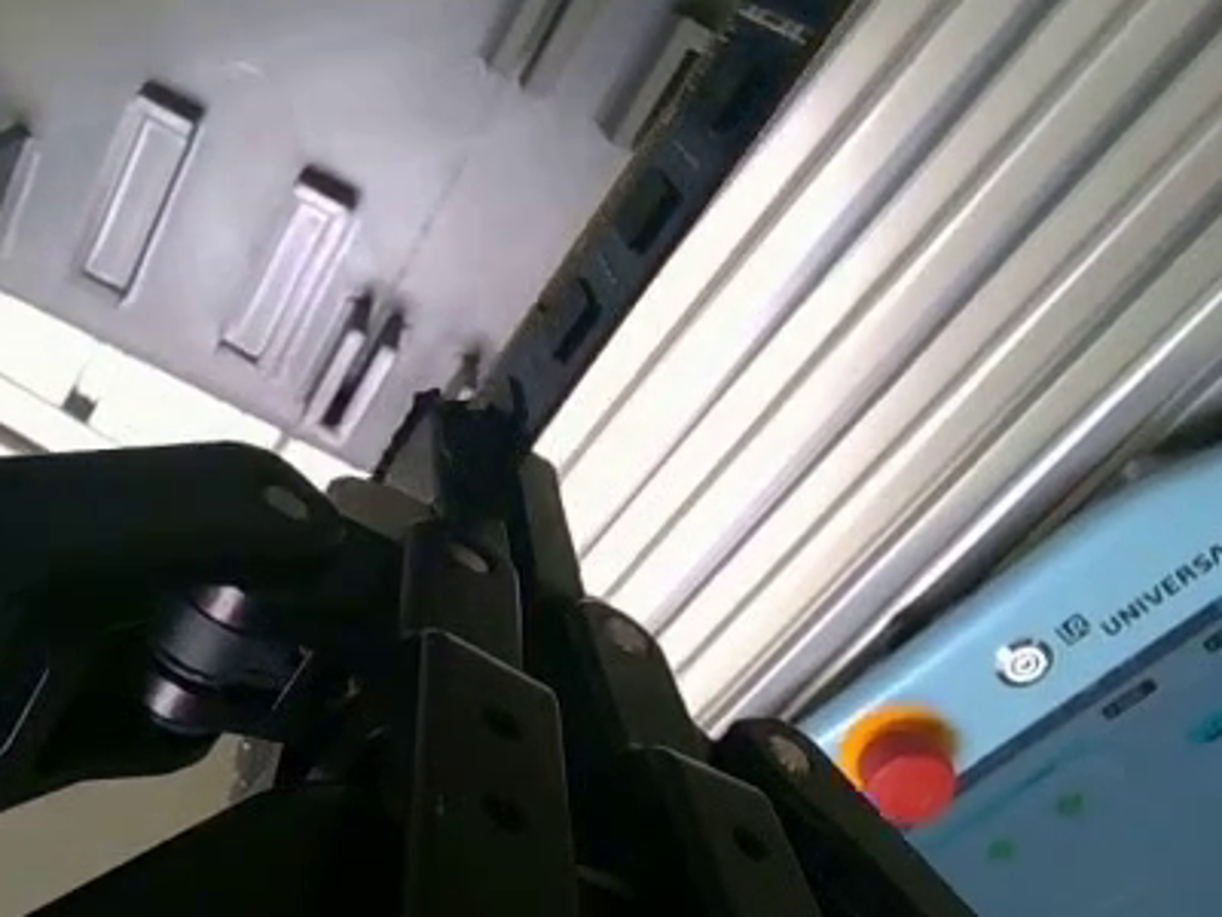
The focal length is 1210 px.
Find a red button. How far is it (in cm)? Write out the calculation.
Location: (905, 768)
Edges: (893, 730), (923, 820)
Size in the image = sqrt((923 - 893)**2 + (820 - 730)**2) = 95 px
True size ~ 2.9 cm
Distance from the camera = focal length * true size / size in the image = 1210 * 2.9 / 95 = 36.9 cm
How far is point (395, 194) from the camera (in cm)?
33.4
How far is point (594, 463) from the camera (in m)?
0.38
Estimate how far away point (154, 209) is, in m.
0.33
